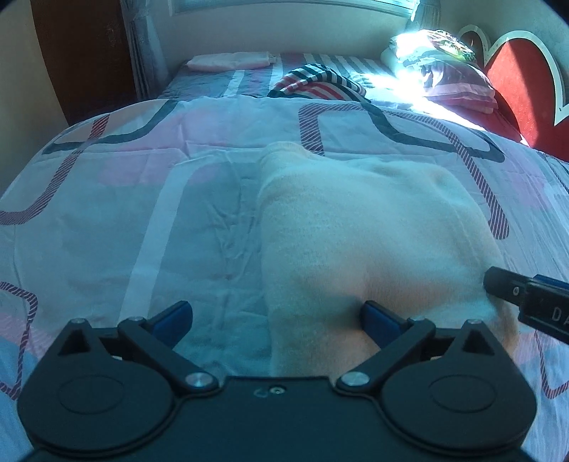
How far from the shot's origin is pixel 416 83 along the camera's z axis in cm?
104.7

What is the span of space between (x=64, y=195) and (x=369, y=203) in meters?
0.329

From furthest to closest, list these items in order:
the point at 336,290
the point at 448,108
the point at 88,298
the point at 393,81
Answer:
1. the point at 393,81
2. the point at 448,108
3. the point at 88,298
4. the point at 336,290

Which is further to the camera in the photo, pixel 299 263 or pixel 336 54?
pixel 336 54

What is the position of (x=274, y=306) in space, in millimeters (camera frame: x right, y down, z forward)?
(-2, 35, 138)

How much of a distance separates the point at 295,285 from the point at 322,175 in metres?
0.092

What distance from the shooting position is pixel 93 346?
6.6 centimetres

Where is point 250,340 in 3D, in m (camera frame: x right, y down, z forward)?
(-0.018, 0.064, 0.163)

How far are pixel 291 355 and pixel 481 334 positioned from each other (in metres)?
0.089

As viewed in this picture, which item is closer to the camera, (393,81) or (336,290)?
(336,290)

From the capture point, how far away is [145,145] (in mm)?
296

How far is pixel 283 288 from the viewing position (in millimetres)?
139

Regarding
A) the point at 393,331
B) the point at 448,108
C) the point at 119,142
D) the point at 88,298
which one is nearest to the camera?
the point at 393,331

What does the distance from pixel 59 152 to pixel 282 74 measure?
3.840ft

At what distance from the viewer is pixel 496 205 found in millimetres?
245

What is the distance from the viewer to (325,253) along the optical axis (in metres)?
0.145

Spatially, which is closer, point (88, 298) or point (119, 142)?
point (88, 298)

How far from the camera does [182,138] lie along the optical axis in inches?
11.96

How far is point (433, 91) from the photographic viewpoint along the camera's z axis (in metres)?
0.991

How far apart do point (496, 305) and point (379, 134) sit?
0.264 metres

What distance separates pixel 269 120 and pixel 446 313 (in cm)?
30.7

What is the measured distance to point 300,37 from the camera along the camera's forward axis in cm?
134.9

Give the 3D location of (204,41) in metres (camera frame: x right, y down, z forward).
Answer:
(-0.487, -1.314, 1.326)
